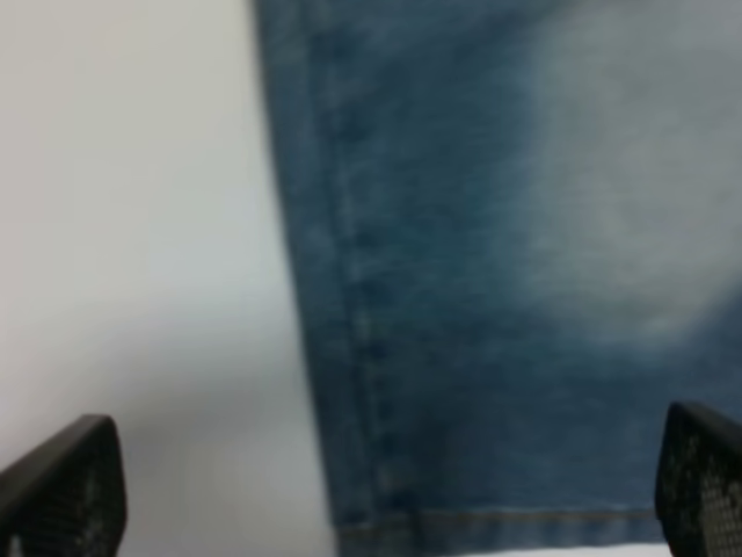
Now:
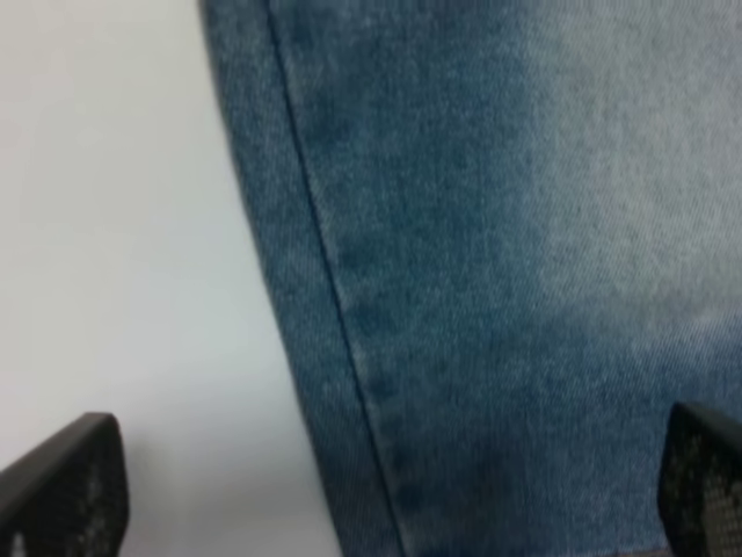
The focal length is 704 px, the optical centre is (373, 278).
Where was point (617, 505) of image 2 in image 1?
[567, 470]
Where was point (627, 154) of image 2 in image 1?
[612, 176]
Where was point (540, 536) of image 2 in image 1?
[497, 488]
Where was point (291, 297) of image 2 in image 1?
[307, 267]
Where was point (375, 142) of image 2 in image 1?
[393, 145]
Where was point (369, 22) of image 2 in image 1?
[399, 44]
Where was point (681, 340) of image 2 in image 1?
[640, 338]
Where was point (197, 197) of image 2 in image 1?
[237, 177]
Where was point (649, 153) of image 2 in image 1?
[632, 177]
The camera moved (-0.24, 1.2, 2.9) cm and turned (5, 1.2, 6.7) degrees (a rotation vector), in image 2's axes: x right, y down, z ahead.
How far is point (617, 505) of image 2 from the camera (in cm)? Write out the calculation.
In image 1: (567, 470)
Lens distortion: small
Corrected for the turn = (567, 470) rotated by (-5, -1.2, -6.7) degrees = (581, 512)
Parallax in x = 581 - 617 = -36 px
Pixels from centre = 581 - 373 = 208 px
Depth = (focal length * move right - pixels from centre * move ahead) / parallax = (704 * (-0.24) - 208 * 2.9) / (-36) = (-168.96 - 603.2) / (-36) = -772.16 / (-36) = 21.4 cm
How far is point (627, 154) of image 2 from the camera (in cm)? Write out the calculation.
In image 1: (612, 176)
Lens distortion: small
Corrected for the turn = (612, 176) rotated by (-5, -1.2, -6.7) degrees = (584, 213)
Parallax in y = 213 - 154 = 59 px
Pixels from centre = 213 - 278 = -65 px
Depth = (focal length * move down - pixels from centre * move ahead) / parallax = (704 * 1.2 - (-65) * 2.9) / 59 = (844.8 - (-188.5)) / 59 = 1033.3 / 59 = 17.5 cm
